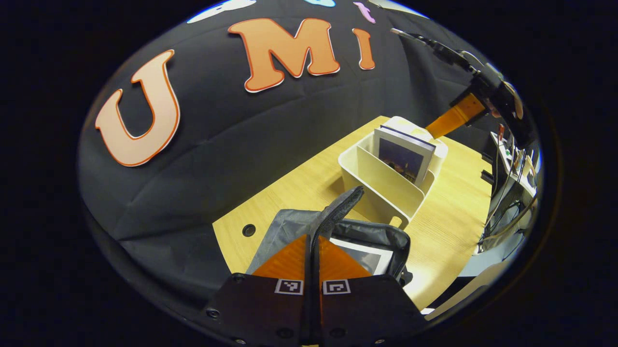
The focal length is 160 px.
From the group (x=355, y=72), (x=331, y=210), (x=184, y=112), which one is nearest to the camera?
(x=331, y=210)

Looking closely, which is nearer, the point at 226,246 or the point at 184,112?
the point at 184,112

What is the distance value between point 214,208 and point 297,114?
50.4 cm

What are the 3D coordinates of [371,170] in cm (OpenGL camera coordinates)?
(19.2, 2.2, -43.4)

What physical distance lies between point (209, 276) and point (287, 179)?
0.603 m

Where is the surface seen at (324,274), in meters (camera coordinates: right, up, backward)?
(0.011, -0.069, -0.077)

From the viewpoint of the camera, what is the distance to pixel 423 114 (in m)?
0.902

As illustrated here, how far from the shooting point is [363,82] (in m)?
0.570

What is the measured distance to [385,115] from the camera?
84.4 centimetres

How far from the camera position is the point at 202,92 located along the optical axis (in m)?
0.250

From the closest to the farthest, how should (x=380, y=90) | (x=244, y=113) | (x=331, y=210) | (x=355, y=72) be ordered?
1. (x=331, y=210)
2. (x=244, y=113)
3. (x=355, y=72)
4. (x=380, y=90)

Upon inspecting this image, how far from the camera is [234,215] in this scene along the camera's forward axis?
0.560 meters

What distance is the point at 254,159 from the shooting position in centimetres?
50.3

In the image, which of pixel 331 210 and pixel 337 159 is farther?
pixel 337 159

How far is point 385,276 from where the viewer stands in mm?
64

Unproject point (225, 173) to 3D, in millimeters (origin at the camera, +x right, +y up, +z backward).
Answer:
(-272, 11, -457)

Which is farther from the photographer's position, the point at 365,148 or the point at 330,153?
the point at 330,153

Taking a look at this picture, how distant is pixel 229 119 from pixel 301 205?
1.284 ft

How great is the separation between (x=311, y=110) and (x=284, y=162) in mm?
253

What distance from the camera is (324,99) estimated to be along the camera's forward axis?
20.39 inches

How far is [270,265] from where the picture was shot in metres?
0.086

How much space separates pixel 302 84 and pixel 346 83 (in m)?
0.232

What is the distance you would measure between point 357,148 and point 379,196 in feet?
0.594
